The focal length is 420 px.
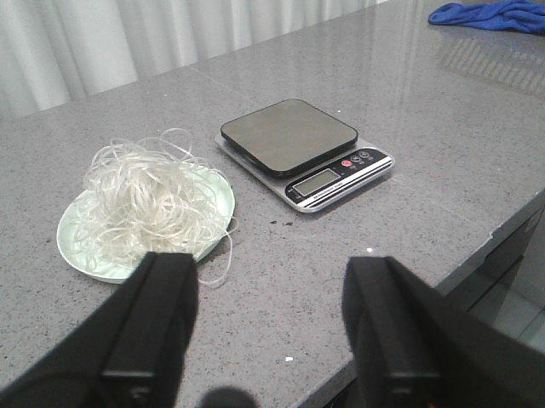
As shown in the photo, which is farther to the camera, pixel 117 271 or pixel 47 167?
pixel 47 167

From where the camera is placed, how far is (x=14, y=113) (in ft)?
2.320

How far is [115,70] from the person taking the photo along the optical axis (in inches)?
29.77

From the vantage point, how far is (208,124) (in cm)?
63.4

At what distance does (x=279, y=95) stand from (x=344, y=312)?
0.618m

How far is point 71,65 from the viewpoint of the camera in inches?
29.15

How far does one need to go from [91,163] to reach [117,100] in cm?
19.8

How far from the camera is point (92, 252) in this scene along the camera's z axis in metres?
0.415

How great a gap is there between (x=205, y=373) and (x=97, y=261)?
0.158 meters

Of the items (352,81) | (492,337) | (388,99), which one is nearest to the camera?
(492,337)

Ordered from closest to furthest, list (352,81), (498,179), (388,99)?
1. (498,179)
2. (388,99)
3. (352,81)

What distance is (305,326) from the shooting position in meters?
0.349

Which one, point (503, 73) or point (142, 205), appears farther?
point (503, 73)

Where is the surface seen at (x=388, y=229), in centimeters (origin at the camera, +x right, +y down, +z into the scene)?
(12.0, 4.6, 43.3)

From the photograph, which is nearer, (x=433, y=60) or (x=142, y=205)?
(x=142, y=205)

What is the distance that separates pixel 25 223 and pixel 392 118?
0.497 metres

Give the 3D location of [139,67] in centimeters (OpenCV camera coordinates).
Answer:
(-25.2, -22.2, 79.1)

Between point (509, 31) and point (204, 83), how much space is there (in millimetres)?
642

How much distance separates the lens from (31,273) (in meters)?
0.415

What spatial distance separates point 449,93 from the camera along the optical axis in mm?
669

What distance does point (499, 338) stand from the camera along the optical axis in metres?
0.075

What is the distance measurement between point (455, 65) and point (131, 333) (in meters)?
0.796

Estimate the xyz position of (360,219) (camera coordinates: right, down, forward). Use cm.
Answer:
(9.4, 3.7, 44.8)
